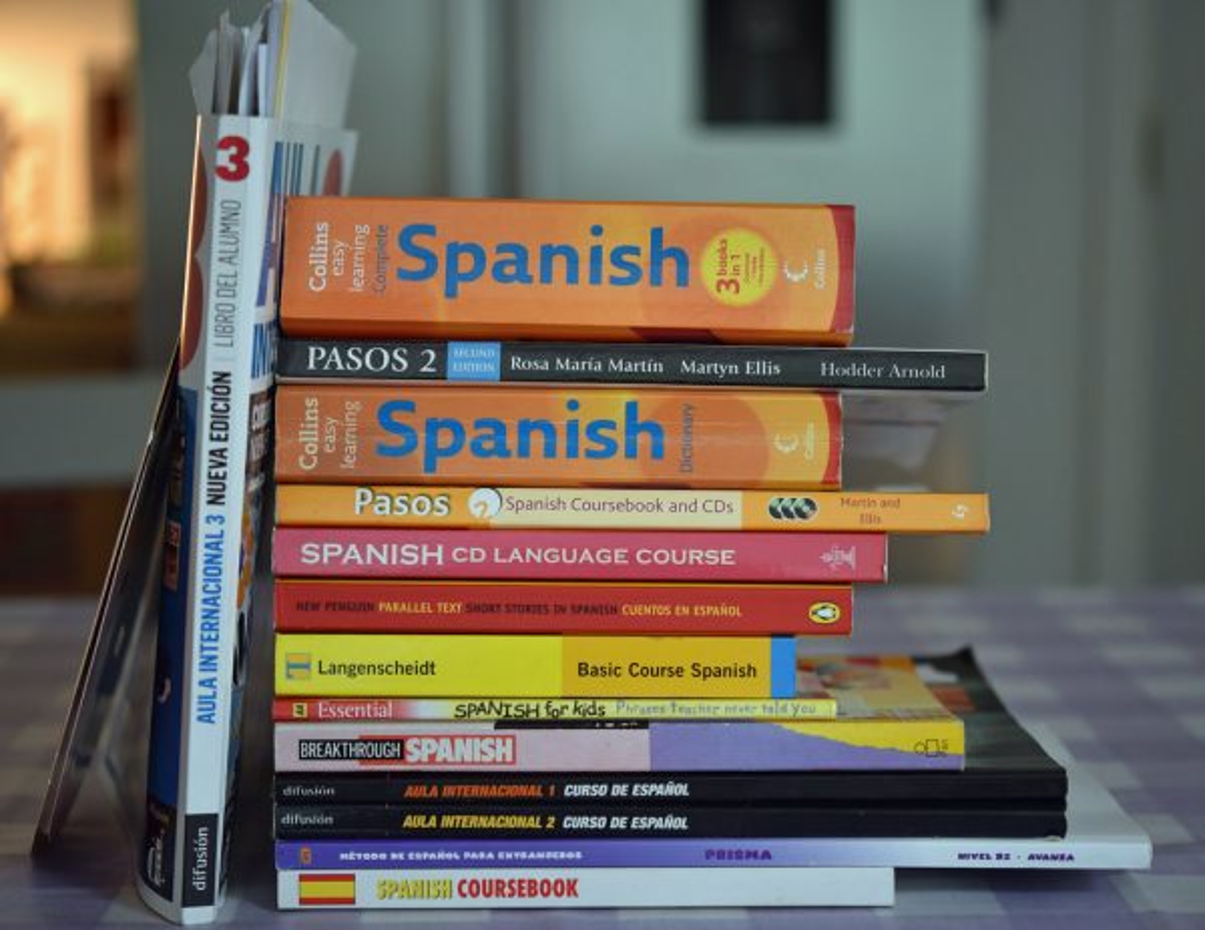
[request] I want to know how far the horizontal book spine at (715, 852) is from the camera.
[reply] around 88.6 centimeters
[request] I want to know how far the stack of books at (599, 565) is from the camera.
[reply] around 88.5 centimeters
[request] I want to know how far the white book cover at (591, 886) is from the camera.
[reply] around 88.2 centimeters
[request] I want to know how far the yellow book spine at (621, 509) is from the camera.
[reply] around 88.2 centimeters
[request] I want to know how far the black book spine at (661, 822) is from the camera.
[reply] around 88.6 centimeters
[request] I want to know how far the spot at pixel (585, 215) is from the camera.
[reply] around 87.4 centimeters
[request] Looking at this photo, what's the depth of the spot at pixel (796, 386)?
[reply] around 88.0 centimeters
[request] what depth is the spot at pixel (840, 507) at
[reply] around 88.3 centimeters
